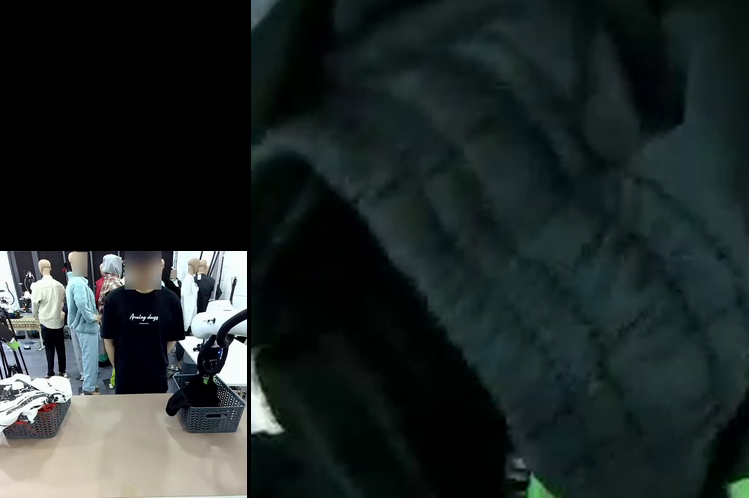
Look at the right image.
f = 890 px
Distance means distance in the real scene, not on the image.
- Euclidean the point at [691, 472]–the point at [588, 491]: 0.02 m
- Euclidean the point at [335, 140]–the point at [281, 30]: 0.10 m
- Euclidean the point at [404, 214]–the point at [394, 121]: 0.02 m
